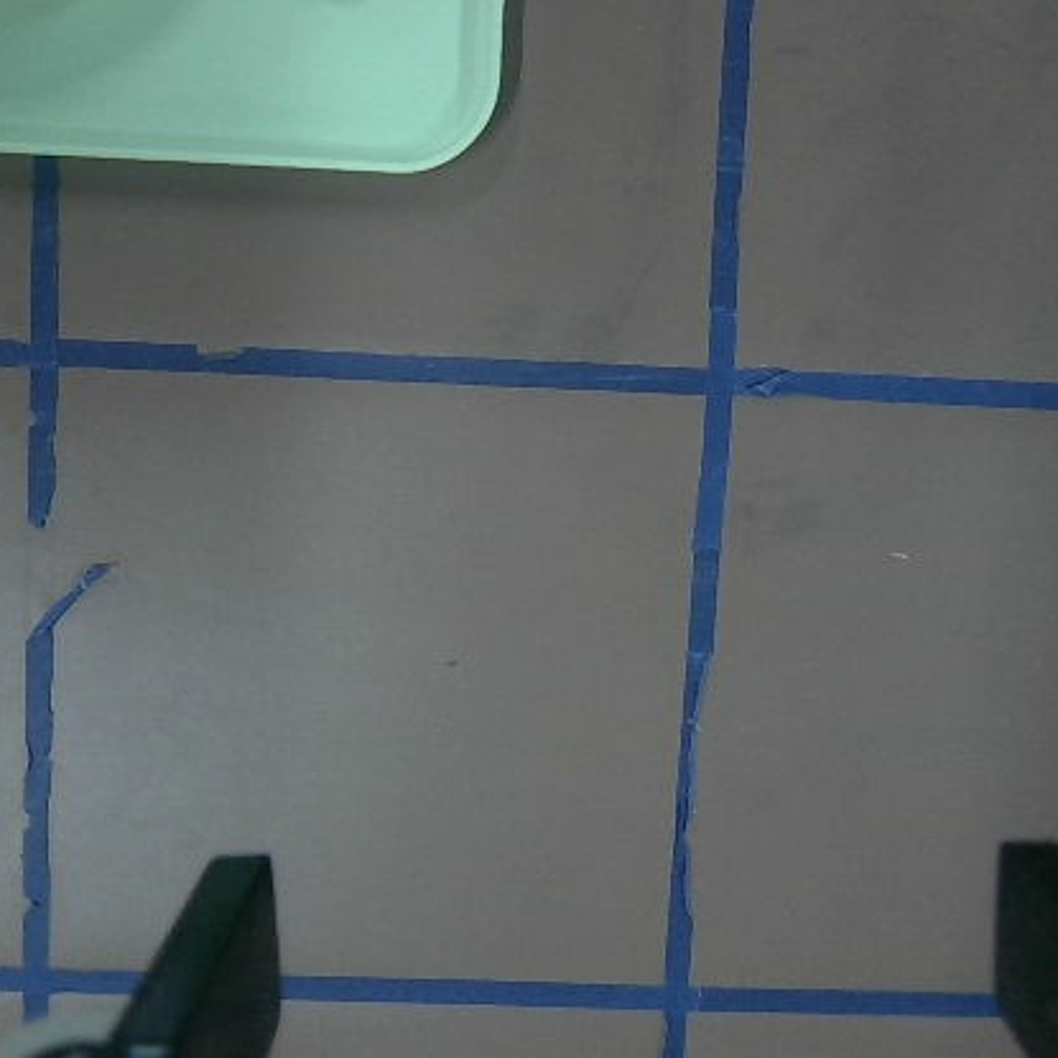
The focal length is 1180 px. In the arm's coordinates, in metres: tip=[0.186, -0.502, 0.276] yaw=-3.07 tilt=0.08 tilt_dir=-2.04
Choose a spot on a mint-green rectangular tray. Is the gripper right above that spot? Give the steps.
Mint-green rectangular tray: at (187, 39)
Where the gripper would land: (549, 583)
Error right in the image ≈ -0.121 m
Error up in the image ≈ 0.194 m
Image right, in the arm's axes = (cos(yaw), sin(yaw)) = (cos(-3.07), sin(-3.07)) = (-0.997, -0.072)
Image up, in the arm's axes = (-sin(yaw), cos(yaw)) = (0.072, -0.997)
Move = error right * image right + error up * image up = -0.121 * (-0.997, -0.072) + 0.194 * (0.072, -0.997) = (0.135, -0.185) m
Goal = tip + move = (0.186, -0.502) + (0.135, -0.185) = (0.321, -0.687) m
Length of the move = sqrt(0.135^2 + (-0.185)^2) = 0.229 m
Lined up (within 0.02 m)? 0.229 >= 0.02, so no
